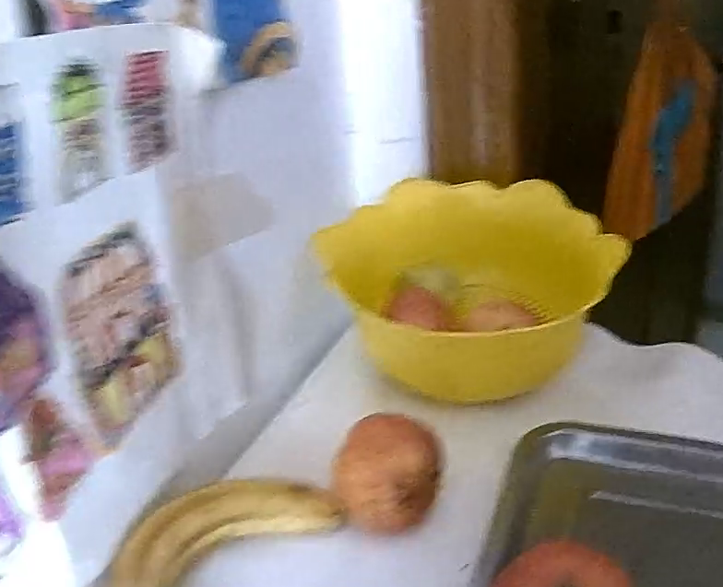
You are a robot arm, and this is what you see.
How far does the white paper-covered worktop at (698, 388) sit from the colourful wall drawings at (0, 345)?
=> 47.6 cm.
depth from camera for the colourful wall drawings at (0, 345)
=> 26.2 cm.
Distance of the point at (231, 91) from the lens?
=> 41.7 cm.
Seen from the camera, which is farther off, the point at (143, 126) or the white paper-covered worktop at (698, 388)?
=> The white paper-covered worktop at (698, 388).
How far away does the point at (42, 571) sit from the point where this was shot?
=> 27.9 cm.
what is distance of the point at (628, 64) to the camera
=> 83.0 cm.
Please tell me the depth of the point at (392, 231) as seen from the camera.
=> 56.1 cm.
Determine whether the point at (141, 515) or the point at (550, 294) is closer to the camera.
=> The point at (141, 515).
